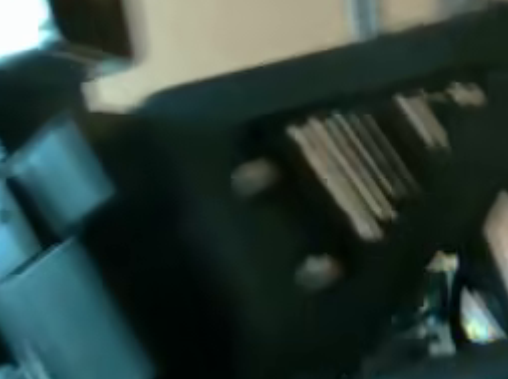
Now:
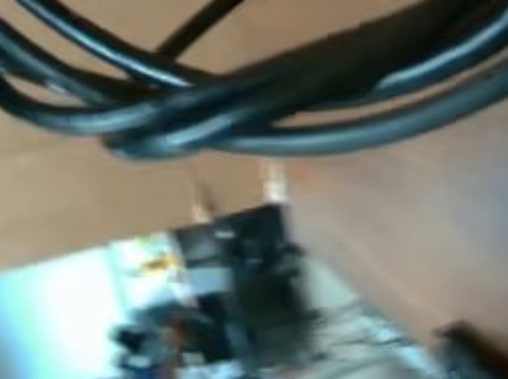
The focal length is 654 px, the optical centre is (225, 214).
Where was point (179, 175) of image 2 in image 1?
hidden
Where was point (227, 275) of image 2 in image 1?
hidden
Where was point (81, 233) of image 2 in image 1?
hidden
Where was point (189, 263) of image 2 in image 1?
hidden
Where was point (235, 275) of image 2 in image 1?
hidden
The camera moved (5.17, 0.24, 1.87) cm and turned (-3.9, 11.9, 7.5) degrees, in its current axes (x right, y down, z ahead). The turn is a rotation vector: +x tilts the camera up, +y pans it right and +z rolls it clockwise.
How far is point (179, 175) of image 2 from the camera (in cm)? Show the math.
Same point in image 1: hidden, so can't triangulate
Depth by eye ≈ 86.3 cm
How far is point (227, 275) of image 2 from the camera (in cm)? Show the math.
Same point in image 1: hidden, so can't triangulate
Depth by eye ≈ 383.5 cm
